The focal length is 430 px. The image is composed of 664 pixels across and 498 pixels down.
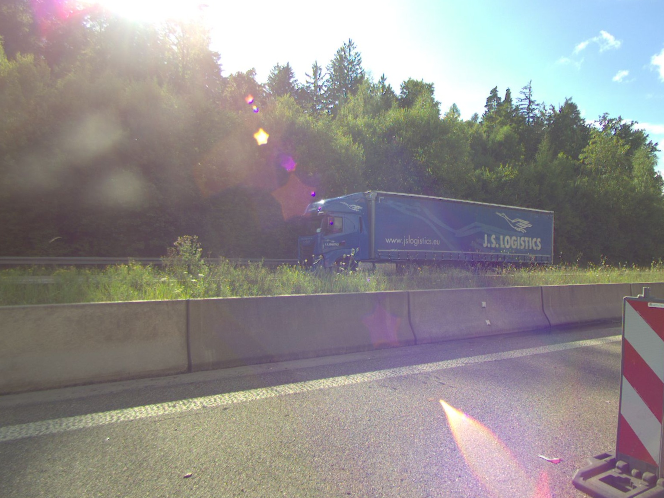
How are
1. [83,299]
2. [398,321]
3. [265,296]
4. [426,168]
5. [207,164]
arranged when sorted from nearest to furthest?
1. [83,299]
2. [265,296]
3. [398,321]
4. [207,164]
5. [426,168]

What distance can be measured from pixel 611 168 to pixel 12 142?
54291mm

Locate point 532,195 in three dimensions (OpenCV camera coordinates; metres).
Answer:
(20.83, -5.36, 43.18)

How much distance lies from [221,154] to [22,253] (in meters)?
12.8

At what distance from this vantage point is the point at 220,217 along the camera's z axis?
1056 inches

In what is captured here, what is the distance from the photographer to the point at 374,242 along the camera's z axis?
20076mm

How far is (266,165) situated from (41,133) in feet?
39.6

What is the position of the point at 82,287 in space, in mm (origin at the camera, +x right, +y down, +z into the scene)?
(-3322, 489, 5843)

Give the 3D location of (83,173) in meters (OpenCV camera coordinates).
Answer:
(-12.89, -3.76, 22.76)

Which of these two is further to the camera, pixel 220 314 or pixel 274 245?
pixel 274 245

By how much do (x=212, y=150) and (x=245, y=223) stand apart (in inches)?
231

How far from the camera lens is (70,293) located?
533cm

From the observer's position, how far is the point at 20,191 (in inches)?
891

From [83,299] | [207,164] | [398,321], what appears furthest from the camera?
[207,164]

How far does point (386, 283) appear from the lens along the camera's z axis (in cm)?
791

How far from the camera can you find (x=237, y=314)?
5.74 m

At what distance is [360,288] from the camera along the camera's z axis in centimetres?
687

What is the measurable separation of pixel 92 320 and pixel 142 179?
21.0 m

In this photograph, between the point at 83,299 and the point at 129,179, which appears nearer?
the point at 83,299

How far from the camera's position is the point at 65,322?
4.83 m

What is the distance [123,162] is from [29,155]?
4102 mm

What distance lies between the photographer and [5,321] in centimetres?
461

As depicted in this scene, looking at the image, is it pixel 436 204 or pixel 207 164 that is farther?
pixel 207 164
